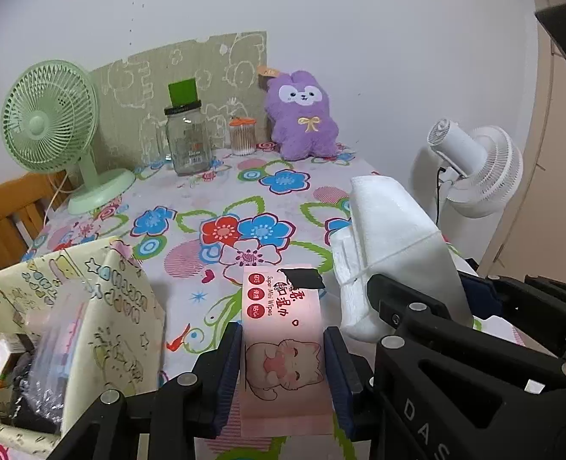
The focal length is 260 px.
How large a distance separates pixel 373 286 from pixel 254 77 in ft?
1.858

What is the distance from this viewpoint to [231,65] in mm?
501

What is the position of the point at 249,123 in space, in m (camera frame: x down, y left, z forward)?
(-0.210, 0.064, 0.485)

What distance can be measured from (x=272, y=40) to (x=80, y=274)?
58.0cm

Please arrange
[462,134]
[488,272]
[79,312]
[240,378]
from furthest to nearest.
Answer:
[488,272] > [462,134] > [79,312] > [240,378]

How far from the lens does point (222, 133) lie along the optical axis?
1.942 feet

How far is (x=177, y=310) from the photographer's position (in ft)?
0.747

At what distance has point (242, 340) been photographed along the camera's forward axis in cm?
11.0

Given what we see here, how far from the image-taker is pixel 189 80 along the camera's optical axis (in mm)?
398

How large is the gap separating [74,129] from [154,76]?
0.794ft

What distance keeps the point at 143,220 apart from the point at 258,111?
1.230 feet

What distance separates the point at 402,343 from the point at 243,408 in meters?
0.071

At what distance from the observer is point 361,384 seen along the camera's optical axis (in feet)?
0.216

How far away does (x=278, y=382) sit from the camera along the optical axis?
9.7 centimetres

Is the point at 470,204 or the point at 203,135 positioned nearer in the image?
the point at 203,135

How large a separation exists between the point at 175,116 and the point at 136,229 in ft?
0.719

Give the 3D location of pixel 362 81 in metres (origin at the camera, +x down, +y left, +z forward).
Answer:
(-0.385, -0.199, 0.573)

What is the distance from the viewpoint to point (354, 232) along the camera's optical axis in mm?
143

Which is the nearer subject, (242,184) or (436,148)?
(242,184)

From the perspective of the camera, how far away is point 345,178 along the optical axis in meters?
0.435

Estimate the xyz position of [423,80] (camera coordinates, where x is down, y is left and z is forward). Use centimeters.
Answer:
(-43.9, -39.2, 58.3)

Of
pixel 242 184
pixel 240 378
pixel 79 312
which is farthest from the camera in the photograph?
pixel 242 184

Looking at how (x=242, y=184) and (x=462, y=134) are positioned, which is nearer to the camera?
(x=242, y=184)
